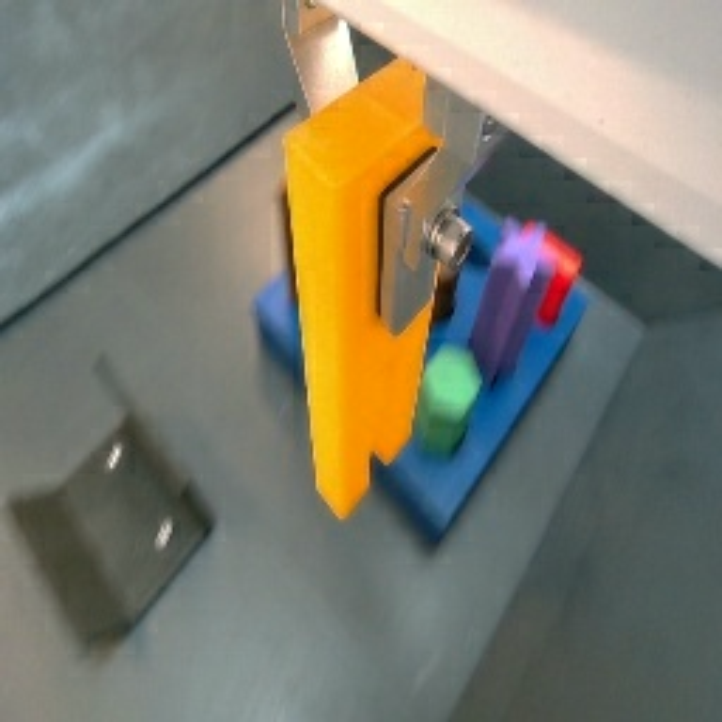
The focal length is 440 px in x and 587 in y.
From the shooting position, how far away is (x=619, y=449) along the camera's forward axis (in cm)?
37.8

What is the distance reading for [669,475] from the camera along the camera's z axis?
1.081 ft

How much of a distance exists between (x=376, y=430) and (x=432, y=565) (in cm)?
19.8

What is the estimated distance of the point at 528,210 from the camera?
1.668 ft

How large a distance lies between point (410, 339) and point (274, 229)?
38.1cm

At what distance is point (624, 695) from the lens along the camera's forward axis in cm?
25.4

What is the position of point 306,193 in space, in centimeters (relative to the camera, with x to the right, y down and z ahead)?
(-1.3, -3.4, 11.8)

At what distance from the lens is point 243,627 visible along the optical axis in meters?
0.341

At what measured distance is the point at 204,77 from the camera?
0.554 metres

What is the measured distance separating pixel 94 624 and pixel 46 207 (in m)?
0.340

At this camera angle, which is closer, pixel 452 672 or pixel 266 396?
pixel 452 672

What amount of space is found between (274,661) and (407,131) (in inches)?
12.33

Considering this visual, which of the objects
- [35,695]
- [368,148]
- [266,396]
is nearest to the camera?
[368,148]

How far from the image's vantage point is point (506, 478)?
39.5cm

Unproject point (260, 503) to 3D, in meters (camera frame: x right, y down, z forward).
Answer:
(-0.080, 0.093, 0.383)

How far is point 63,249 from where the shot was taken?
477 millimetres

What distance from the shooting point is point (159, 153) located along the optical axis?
1.730 ft

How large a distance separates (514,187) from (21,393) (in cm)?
54.8

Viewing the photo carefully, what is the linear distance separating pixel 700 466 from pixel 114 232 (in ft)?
1.919

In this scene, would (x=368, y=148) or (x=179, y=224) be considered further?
(x=179, y=224)

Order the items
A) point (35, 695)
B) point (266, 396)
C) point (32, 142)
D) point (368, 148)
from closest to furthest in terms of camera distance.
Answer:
point (368, 148)
point (35, 695)
point (266, 396)
point (32, 142)

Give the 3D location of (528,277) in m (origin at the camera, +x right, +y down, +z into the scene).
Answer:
(0.118, -0.042, 0.295)

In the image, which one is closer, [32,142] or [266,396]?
[266,396]
